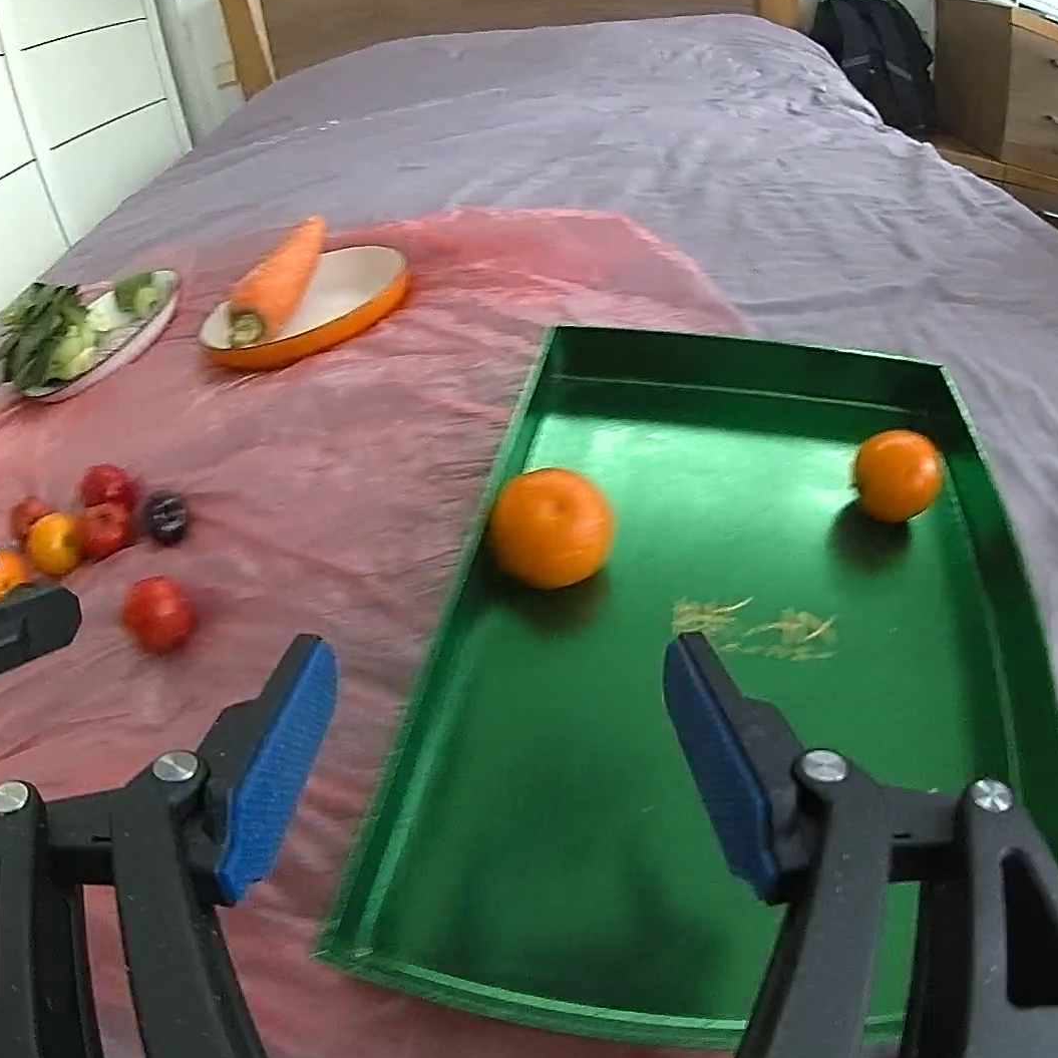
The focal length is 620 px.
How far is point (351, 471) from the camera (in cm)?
29.5
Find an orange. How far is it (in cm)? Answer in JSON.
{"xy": [548, 517], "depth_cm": 21.7}
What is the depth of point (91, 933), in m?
0.14
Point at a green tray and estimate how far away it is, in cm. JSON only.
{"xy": [537, 870], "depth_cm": 16.1}
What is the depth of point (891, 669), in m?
0.19
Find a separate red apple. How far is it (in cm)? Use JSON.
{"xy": [107, 521], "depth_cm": 29.0}
